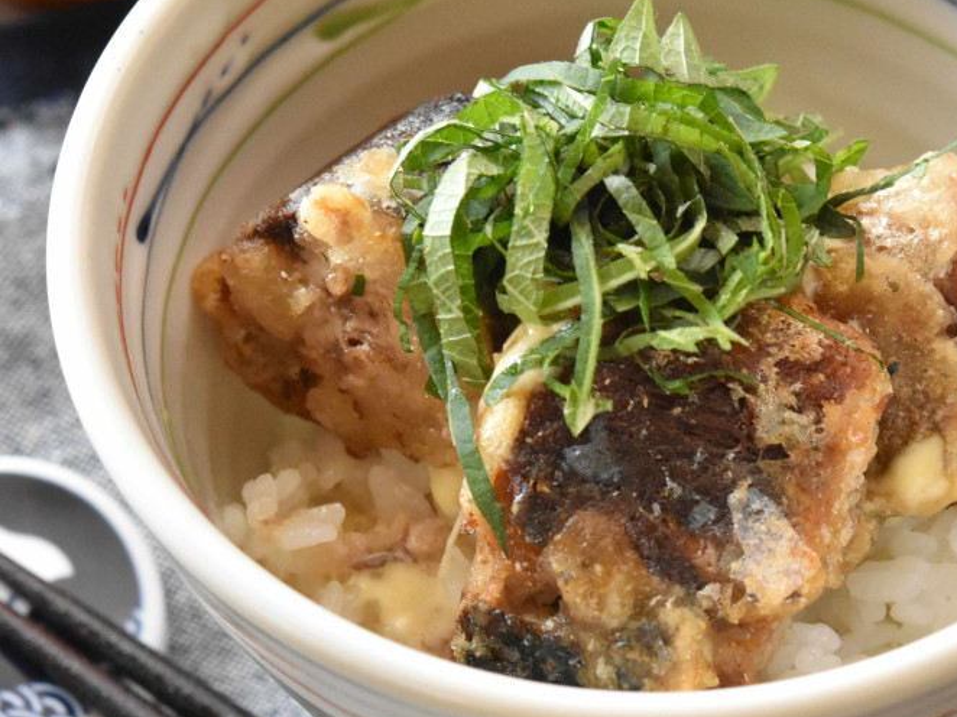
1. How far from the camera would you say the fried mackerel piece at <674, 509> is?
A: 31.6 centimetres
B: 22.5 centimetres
B: 22.5 centimetres
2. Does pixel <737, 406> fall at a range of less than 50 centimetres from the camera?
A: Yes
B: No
A: Yes
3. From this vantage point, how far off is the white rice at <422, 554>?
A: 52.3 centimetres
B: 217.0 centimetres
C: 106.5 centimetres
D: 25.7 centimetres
D: 25.7 centimetres
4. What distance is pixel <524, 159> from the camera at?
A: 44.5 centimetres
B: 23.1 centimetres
B: 23.1 centimetres
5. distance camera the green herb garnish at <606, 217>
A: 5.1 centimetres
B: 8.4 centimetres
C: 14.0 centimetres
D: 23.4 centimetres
D: 23.4 centimetres
